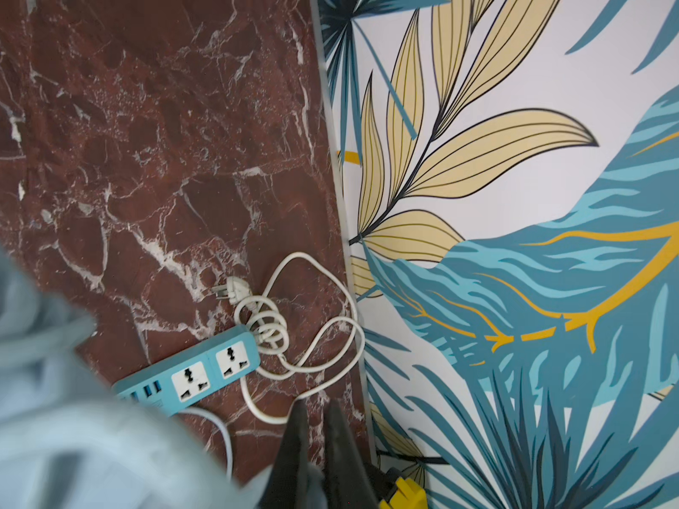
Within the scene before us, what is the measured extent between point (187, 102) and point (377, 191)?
315 mm

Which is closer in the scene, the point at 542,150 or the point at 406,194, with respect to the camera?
the point at 542,150

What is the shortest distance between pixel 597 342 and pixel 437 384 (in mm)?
230

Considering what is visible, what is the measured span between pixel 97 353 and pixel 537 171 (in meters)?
0.53

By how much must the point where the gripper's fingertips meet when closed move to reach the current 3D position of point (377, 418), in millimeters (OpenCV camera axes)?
(87, 278, 530)

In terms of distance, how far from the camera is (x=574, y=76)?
31.2 centimetres

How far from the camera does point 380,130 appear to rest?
0.48 meters

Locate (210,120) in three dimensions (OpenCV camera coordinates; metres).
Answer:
(-0.174, -0.169, 0.367)

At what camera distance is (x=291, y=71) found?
0.45m

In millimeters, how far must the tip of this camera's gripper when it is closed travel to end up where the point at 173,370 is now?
286

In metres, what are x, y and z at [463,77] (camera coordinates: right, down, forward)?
(0.157, -0.212, 0.380)

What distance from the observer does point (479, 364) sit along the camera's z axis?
450mm

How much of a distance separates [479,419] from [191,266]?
480 millimetres

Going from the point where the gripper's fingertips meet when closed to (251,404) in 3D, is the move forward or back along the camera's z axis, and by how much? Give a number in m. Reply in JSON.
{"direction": "forward", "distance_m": 0.263}

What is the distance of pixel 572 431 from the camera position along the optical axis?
387mm

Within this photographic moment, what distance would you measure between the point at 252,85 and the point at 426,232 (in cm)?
33.5

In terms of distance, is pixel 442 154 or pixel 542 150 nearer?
pixel 542 150

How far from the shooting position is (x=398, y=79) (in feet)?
1.44

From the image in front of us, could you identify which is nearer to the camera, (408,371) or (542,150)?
(542,150)

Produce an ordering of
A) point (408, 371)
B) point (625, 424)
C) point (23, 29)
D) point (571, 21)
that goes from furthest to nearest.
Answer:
point (408, 371), point (625, 424), point (571, 21), point (23, 29)

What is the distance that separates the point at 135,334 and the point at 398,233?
40.3 centimetres

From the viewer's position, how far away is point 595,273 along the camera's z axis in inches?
13.31

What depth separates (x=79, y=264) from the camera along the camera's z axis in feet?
0.91

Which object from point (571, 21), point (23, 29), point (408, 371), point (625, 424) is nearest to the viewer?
point (23, 29)

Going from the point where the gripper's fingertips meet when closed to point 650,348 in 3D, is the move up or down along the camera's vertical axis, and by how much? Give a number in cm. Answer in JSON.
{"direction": "down", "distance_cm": 4.0}

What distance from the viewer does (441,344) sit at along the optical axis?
0.49 meters

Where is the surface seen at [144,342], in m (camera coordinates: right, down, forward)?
(-0.233, 0.097, 0.320)
